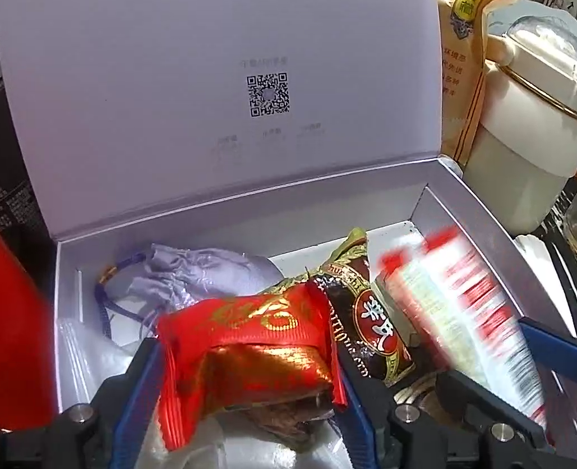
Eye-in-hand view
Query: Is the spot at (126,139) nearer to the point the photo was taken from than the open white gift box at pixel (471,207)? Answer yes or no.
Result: yes
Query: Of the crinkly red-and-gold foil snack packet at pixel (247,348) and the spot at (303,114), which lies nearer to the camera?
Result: the crinkly red-and-gold foil snack packet at pixel (247,348)
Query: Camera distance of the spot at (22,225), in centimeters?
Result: 14.2 centimeters
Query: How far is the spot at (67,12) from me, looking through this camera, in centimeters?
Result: 9.4 centimeters
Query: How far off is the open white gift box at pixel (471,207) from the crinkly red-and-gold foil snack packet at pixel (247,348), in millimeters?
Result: 159 millimeters
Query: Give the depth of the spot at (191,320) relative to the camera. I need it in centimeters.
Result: 9.6 centimeters
